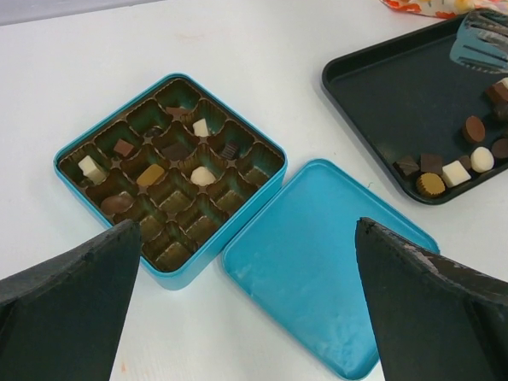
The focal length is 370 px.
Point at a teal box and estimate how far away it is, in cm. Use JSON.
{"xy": [191, 216], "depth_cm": 40.2}
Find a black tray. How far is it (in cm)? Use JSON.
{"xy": [407, 96], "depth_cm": 51.9}
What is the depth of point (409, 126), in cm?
49.4
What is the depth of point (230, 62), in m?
0.527
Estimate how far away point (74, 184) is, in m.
0.365
